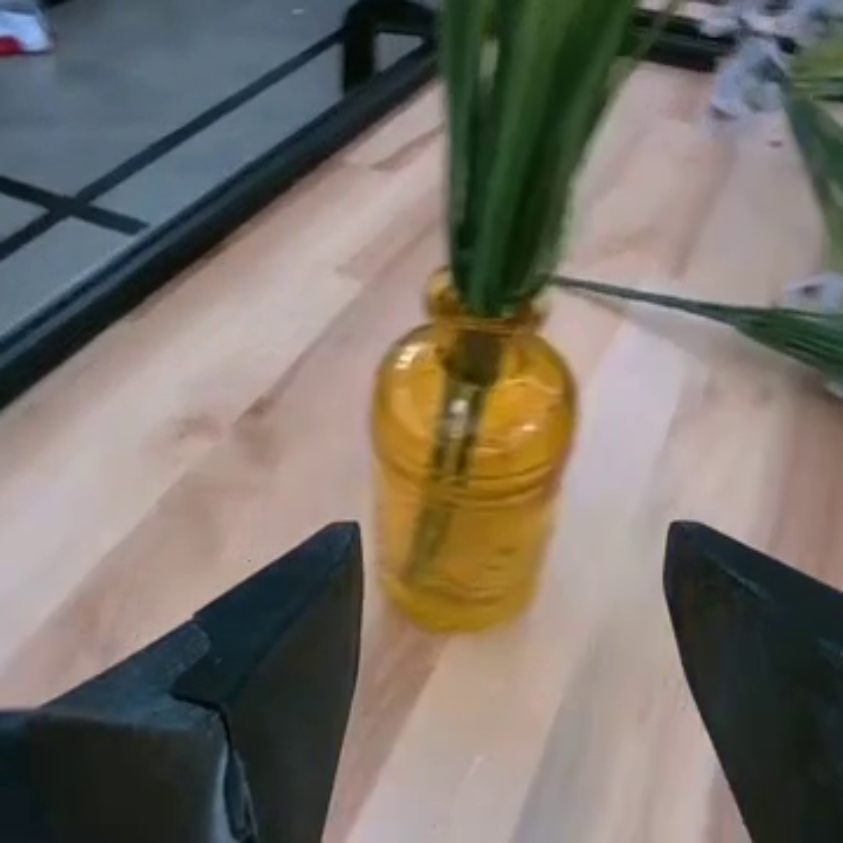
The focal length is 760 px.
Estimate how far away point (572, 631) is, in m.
0.28
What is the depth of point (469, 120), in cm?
16.3
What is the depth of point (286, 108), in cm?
249.3
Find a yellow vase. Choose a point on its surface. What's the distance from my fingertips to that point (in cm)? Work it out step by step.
Where the fingertips would meet: pixel (515, 561), depth ≈ 11.0 cm
Yellow vase: pixel (476, 396), depth ≈ 21.2 cm
Ahead = object depth − fingertip depth = 21.2 − 11.0 = 10.2 cm
Right of the fingertips ≈ -0.1 cm
Down from the fingertips ≈ -2.8 cm
Total distance = √(ahead² + right² + down²) = √(10.2² + (-0.1)² + (-2.8)²) = 10.6 cm
